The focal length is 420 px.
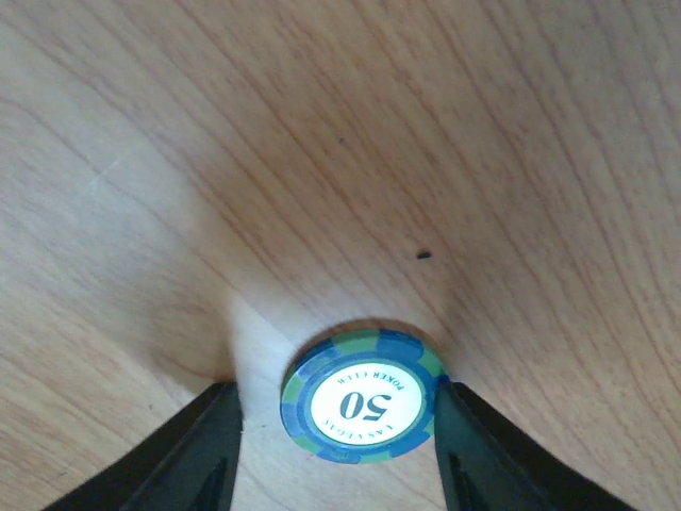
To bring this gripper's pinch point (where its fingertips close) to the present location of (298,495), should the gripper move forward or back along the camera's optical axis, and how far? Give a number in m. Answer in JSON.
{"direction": "forward", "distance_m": 0.017}

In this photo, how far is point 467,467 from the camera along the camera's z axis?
74 mm

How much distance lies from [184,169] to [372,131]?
0.107ft

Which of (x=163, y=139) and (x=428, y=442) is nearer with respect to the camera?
(x=163, y=139)

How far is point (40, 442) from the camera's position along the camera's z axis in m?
0.10

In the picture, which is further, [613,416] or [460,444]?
[613,416]

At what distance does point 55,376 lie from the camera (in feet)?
0.29

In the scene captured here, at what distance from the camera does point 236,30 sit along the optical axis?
62 millimetres

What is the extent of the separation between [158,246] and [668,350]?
4.59 inches

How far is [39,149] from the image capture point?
0.07 meters

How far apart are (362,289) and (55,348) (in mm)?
65

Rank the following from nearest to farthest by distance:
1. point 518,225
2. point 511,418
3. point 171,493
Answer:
point 171,493
point 518,225
point 511,418

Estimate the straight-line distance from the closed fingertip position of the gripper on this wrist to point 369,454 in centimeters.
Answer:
1.6

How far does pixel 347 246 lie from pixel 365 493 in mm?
76

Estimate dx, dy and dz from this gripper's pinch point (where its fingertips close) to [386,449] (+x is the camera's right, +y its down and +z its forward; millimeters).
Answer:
(11, 12, 5)

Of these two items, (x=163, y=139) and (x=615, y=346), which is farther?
(x=615, y=346)

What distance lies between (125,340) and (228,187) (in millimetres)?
40

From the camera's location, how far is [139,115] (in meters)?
0.07

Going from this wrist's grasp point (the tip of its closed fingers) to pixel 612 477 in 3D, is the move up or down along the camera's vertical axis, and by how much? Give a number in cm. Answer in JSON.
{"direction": "down", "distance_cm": 2.9}

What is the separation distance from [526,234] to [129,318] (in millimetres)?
81

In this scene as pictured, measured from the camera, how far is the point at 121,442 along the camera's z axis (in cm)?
9.9

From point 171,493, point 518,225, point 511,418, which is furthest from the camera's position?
point 511,418

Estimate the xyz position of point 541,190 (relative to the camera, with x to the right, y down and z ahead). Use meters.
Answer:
(0.038, -0.013, 0.077)

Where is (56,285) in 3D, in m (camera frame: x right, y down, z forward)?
(-0.054, 0.005, 0.079)

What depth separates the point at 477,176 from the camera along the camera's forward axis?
7.5cm

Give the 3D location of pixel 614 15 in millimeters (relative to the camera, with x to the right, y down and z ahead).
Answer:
(44, -38, 65)

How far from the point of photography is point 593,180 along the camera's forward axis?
0.252ft
